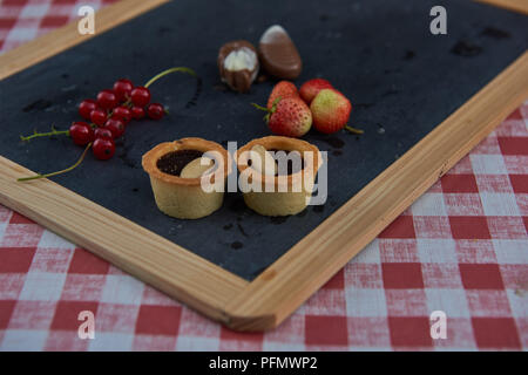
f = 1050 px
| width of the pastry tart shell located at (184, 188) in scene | 3.8 cm |
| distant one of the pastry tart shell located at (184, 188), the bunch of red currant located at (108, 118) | the bunch of red currant |
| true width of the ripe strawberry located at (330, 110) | 2.2 cm |
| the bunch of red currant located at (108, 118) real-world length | 10.5 cm |
